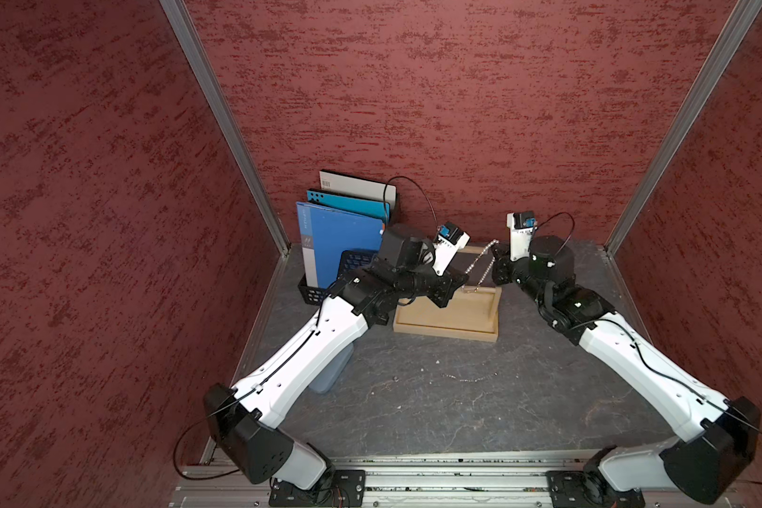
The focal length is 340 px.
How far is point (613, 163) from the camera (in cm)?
101.8
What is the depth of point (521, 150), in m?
0.979
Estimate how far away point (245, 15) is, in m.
0.739
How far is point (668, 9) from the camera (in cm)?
73.0
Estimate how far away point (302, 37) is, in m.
0.766
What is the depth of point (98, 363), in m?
0.574
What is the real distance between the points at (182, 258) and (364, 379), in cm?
51.6
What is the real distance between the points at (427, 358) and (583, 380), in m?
0.427
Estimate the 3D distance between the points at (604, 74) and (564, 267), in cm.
59.1
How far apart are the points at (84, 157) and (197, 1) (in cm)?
43.3
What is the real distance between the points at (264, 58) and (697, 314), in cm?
122.9
